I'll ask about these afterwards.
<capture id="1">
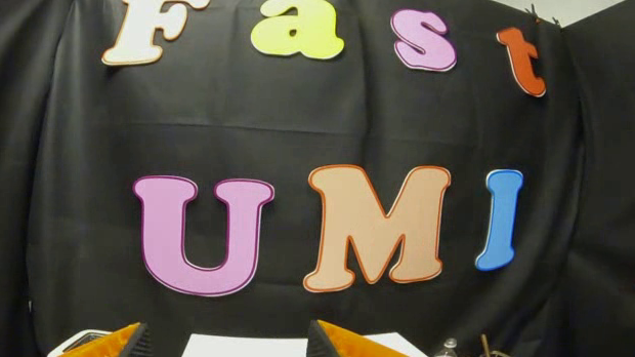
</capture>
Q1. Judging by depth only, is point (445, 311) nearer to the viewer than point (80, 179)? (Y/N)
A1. N

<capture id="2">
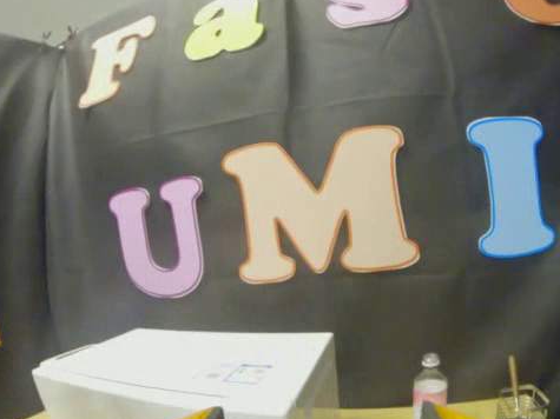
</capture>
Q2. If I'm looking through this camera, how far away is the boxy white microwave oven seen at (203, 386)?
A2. 400 mm

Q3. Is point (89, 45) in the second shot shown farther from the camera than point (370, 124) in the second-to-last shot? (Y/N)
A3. Y

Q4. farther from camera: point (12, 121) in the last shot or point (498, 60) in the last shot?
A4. Point (12, 121) in the last shot

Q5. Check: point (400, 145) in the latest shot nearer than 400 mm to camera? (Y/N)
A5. N

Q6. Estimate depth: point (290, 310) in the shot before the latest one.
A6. 626 mm

